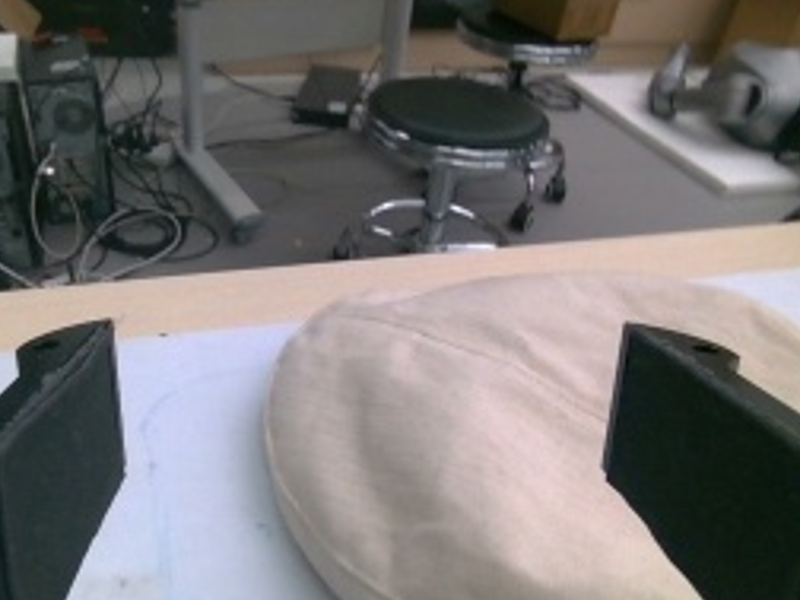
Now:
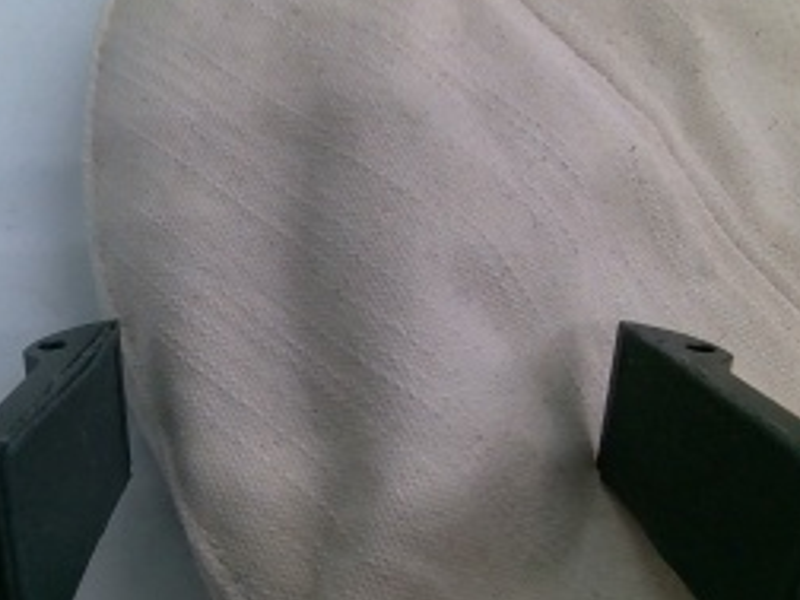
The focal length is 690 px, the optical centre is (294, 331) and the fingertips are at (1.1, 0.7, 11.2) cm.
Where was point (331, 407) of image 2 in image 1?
[401, 541]
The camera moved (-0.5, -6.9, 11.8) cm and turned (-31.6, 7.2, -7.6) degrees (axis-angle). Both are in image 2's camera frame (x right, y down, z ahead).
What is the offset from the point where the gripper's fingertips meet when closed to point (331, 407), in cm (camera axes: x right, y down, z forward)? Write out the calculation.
Match in image 1: (401, 541)
Lens distortion: small
Without the rotation = (401, 541) rotated by (31.6, -7.2, 7.6) degrees = (308, 157)
Parallax in y = 157 - 407 = -250 px
Pixels from centre = 157 - 331 = -174 px
Depth = (focal length * move down - pixels from centre * move ahead) / parallax = (690 * (-6.9) - (-174) * 11.8) / (-250) = (-4761 - (-2053.2)) / (-250) = -2707.8 / (-250) = 10.8 cm
Right of the camera = (x - centre x) * depth / focal length = (331 - 294) * 10.8 / 690 = 0.6 cm
Down from the camera = (y - centre y) * depth / focal length = (407 - 331) * 10.8 / 690 = 1.2 cm
Offset = (right, down, depth) - fingertips = (0.6, 1.2, 10.8) - (1.1, 0.7, 11.2) = (-0.5, 0.5, -0.4) cm
Is that point where the fingertips would close? yes
